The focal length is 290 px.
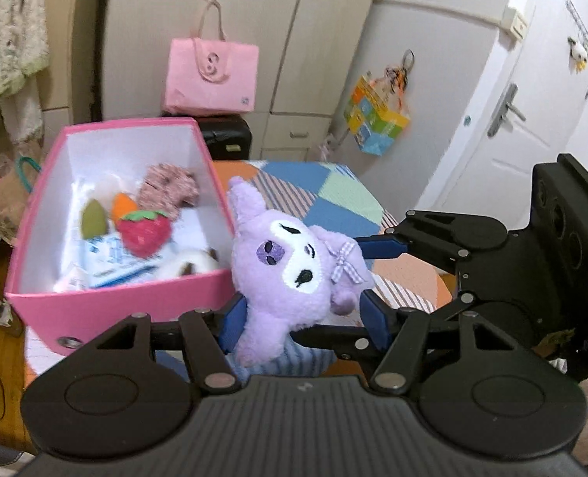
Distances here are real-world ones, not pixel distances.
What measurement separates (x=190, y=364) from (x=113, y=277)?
0.825 feet

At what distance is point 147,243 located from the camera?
276 mm

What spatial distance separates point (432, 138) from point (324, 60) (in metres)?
0.583

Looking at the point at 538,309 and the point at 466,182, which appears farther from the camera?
the point at 466,182

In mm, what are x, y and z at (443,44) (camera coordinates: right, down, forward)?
(491, -642, 707)

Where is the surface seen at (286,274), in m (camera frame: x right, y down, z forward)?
(-0.004, 0.018, 0.145)

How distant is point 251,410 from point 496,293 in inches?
6.00

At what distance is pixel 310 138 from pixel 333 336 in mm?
1318

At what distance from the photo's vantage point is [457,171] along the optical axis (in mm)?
871

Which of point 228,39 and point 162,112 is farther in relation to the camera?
point 162,112

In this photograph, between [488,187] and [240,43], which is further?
[488,187]

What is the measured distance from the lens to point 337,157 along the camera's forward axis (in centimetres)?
133.8

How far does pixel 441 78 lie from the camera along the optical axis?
2.467 ft

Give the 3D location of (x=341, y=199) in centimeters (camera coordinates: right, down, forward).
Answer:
(8.5, -7.2, 51.9)

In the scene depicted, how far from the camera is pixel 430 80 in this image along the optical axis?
0.796m

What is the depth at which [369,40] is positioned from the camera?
1.027 m

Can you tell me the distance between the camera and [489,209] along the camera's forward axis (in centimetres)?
109.9

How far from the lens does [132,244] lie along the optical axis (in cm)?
27.0

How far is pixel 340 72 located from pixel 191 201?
3.528ft

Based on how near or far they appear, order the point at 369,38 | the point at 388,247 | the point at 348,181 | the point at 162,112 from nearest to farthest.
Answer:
1. the point at 388,247
2. the point at 348,181
3. the point at 162,112
4. the point at 369,38

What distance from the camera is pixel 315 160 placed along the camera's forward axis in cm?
135.2

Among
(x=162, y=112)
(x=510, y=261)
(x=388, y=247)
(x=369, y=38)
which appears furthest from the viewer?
(x=369, y=38)

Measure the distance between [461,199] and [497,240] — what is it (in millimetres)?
982
